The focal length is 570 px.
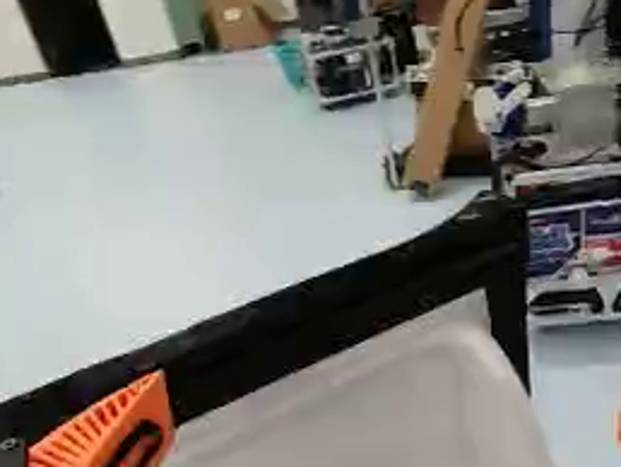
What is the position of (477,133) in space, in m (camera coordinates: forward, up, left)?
(2.226, 0.395, -0.667)

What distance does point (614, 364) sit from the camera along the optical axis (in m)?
1.219

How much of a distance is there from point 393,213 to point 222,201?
0.849 m

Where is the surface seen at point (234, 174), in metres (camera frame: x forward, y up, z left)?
(2.907, 0.282, 0.354)

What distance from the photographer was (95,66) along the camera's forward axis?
710.6cm

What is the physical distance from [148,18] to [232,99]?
2861mm

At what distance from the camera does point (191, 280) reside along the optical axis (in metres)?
2.030

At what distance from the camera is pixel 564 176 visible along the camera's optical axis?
1158 millimetres

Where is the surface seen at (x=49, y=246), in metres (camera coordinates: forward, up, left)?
(2.595, -0.063, 1.079)

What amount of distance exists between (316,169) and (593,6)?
5.563ft

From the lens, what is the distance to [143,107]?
4823mm

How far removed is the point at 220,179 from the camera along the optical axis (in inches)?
113.66

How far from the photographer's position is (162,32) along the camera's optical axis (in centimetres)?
670.4

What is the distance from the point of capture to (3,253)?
2.633m

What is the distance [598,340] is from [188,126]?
10.449ft

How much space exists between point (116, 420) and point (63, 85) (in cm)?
723.1

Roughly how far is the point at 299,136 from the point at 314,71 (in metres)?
0.561

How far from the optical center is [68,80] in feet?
22.909
